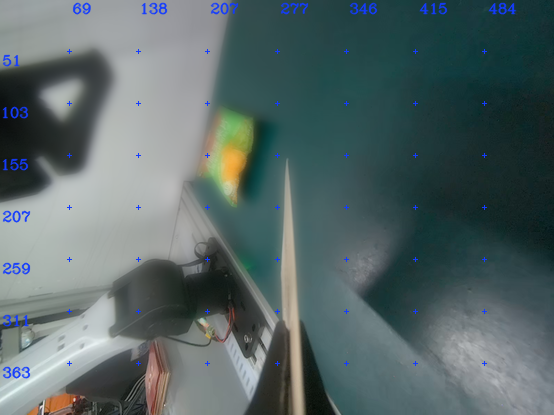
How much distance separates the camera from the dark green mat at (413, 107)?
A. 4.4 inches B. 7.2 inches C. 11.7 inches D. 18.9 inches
B
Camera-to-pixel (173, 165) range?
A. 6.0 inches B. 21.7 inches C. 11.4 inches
B
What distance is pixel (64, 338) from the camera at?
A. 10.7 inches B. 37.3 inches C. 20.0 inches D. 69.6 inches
A
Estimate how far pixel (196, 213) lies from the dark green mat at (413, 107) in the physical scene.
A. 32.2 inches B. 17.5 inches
B
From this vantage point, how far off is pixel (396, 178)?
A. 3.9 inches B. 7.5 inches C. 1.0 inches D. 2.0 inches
B
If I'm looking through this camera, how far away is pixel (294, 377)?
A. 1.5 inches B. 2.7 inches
B
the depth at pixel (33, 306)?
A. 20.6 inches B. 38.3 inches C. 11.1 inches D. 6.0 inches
A
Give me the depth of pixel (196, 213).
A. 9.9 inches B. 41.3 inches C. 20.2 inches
C
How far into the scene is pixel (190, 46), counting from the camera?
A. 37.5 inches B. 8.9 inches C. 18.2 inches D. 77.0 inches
C
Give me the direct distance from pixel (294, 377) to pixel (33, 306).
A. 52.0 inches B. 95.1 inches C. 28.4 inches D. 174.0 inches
C
